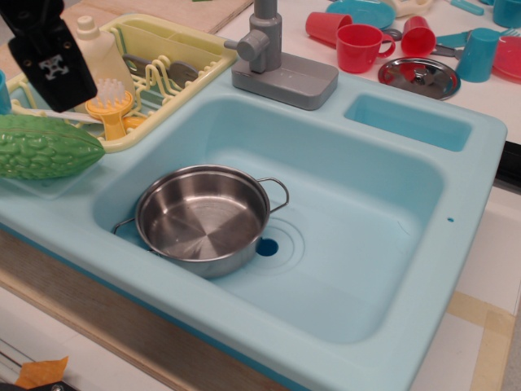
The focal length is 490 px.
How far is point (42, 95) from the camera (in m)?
0.25
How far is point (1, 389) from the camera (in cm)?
26.0
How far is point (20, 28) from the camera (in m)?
0.21
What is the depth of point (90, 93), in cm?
26.8
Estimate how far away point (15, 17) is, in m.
0.22
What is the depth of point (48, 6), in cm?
29.0
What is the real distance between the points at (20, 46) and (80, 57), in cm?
2.8
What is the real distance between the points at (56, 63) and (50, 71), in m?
0.005
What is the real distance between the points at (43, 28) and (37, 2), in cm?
1.1
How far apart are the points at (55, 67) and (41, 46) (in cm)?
1.2
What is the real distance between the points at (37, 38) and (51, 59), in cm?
1.1
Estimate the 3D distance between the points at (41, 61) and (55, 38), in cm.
1.4
